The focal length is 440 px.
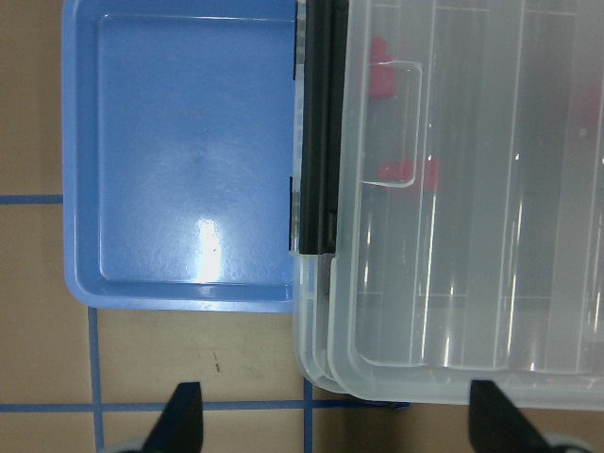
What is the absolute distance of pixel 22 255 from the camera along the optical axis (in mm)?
473

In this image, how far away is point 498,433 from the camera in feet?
0.405

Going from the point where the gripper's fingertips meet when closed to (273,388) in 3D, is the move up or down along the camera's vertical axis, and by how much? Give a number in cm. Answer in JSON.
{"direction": "down", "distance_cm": 12.4}

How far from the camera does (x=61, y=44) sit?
433mm

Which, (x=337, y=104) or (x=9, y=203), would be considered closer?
(x=337, y=104)

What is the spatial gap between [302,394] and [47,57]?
1.493ft

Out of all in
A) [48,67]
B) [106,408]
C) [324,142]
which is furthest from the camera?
[106,408]

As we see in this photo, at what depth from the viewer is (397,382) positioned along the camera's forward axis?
1.019 ft

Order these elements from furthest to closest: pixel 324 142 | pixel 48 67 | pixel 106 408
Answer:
pixel 106 408, pixel 48 67, pixel 324 142

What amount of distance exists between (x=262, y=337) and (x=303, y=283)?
0.649ft

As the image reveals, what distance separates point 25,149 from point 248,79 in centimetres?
25.0

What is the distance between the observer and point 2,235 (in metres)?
0.471

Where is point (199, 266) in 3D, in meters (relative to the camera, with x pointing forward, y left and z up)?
(0.476, 0.116, -0.044)

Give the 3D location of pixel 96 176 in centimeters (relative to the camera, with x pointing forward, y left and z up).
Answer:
(46.3, 22.2, 5.3)

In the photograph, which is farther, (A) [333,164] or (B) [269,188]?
(B) [269,188]

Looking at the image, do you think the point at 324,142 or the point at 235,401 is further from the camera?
the point at 235,401

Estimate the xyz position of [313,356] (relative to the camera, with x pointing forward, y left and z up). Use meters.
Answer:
(0.314, -0.006, -0.094)

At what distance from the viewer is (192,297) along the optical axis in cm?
46.0

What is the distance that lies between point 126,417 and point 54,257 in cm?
19.6

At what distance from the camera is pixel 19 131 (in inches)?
18.20

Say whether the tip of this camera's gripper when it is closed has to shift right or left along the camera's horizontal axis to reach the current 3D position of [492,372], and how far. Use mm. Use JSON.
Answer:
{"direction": "right", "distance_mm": 134}

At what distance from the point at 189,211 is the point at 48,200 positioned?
0.497 feet

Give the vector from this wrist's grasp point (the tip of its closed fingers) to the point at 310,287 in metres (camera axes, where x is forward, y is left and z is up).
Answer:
(0.151, 0.009, 0.015)

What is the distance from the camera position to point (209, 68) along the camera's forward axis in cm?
45.9

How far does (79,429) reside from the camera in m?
0.490

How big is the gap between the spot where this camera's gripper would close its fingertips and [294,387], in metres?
0.353

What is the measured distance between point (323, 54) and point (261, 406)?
380mm
